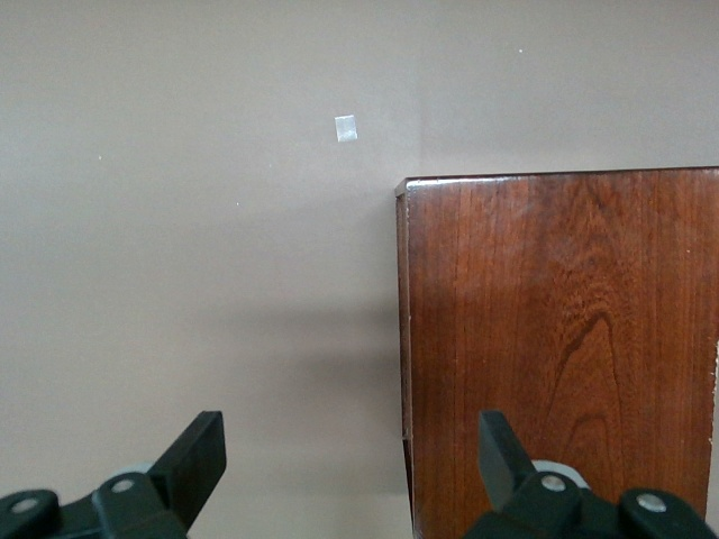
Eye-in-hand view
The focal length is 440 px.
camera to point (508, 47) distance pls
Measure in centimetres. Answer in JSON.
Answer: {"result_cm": 52.3}
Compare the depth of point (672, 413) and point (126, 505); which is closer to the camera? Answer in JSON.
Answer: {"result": "point (126, 505)"}
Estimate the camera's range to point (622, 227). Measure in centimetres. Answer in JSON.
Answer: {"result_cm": 34.4}
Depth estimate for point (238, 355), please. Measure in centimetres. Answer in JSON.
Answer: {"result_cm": 58.7}
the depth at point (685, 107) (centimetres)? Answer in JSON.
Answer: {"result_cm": 52.8}
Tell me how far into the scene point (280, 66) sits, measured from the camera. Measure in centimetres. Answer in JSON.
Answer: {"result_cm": 53.2}
